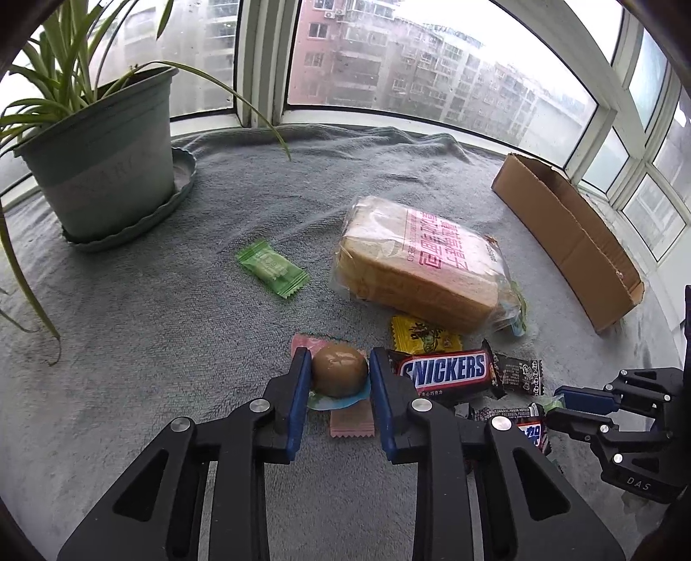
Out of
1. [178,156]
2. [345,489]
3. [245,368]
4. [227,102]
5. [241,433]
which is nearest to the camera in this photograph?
[241,433]

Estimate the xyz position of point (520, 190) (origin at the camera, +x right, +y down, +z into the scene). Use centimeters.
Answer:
(22.5, -12.1, 26.2)

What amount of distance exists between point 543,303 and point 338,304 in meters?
0.196

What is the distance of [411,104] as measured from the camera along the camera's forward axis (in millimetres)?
339

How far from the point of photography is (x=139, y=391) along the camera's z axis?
0.338 ft

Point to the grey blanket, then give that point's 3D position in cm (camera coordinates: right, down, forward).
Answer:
[173, 328], at (-9.5, 2.4, 12.8)

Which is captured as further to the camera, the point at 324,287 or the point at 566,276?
the point at 566,276

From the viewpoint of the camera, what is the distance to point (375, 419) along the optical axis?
119 mm

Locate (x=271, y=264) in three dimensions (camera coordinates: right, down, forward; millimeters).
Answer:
(-44, -14, 163)

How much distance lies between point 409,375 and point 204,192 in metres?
0.212

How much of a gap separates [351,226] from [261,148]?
0.185m

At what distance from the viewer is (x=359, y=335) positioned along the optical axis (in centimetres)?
14.9

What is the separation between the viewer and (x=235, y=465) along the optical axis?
0.053 m

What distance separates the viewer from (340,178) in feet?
0.792

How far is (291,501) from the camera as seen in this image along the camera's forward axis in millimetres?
91

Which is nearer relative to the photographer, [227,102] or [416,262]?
[416,262]

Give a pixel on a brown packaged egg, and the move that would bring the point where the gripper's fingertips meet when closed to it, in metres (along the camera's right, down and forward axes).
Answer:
[339, 376], offset (0.000, 0.007, -0.011)

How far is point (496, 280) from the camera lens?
0.467 ft
